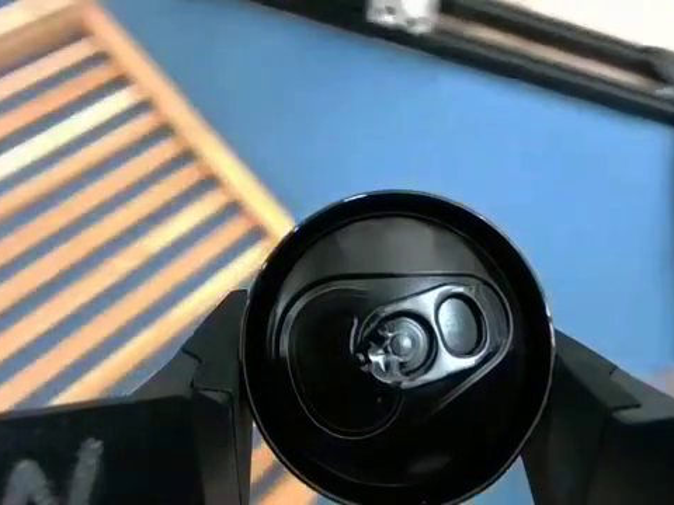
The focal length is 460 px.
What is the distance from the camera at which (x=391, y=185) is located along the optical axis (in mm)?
366

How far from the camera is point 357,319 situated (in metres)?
0.08

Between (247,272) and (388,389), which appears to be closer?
(388,389)

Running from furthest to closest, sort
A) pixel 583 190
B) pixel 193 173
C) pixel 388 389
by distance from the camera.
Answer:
pixel 583 190 > pixel 193 173 > pixel 388 389

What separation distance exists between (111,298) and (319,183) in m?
0.17

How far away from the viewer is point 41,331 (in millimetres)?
288

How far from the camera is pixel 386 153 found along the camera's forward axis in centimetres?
37.4

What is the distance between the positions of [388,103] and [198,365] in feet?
1.18

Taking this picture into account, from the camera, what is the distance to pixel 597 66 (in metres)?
0.43

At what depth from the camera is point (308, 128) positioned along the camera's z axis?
36.9 centimetres

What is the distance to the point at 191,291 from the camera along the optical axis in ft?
1.02

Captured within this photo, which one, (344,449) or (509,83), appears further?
(509,83)

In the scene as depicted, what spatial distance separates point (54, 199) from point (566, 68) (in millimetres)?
449

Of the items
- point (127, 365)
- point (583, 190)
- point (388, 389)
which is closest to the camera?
point (388, 389)

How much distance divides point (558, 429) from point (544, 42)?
454 millimetres

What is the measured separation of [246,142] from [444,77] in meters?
0.19

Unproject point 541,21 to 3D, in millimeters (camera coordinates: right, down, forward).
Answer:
(199, -224, 426)

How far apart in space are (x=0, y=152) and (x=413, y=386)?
35.6 cm

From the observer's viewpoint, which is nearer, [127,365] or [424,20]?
[127,365]

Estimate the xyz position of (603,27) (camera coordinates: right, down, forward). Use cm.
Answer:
(26.9, -22.8, 44.0)

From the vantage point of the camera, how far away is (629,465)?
60 millimetres

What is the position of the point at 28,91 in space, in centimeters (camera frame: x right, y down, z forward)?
(-22.3, -11.7, 33.2)

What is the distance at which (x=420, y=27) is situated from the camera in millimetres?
406
